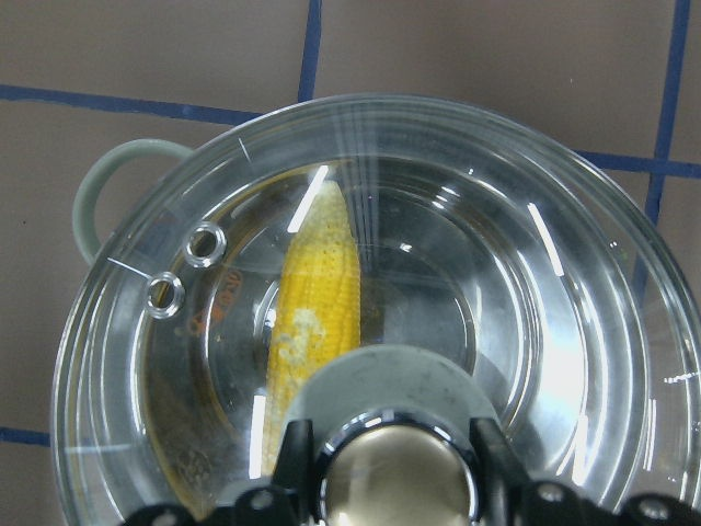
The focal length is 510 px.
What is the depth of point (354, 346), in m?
0.26
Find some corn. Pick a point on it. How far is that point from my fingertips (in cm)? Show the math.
Where the fingertips would meet: at (390, 446), depth ~ 16.0 cm
Corn: at (318, 322), depth ~ 25.1 cm
Ahead = object depth - fingertip depth = 25.1 - 16.0 = 9.1 cm
Right of the fingertips ~ -2.9 cm
Down from the fingertips ~ -2.8 cm
Total distance = sqrt(ahead**2 + right**2 + down**2) = sqrt(9.1**2 + (-2.9)**2 + (-2.8)**2) = 10.0 cm
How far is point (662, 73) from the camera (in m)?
0.34
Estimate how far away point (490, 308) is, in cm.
29.1
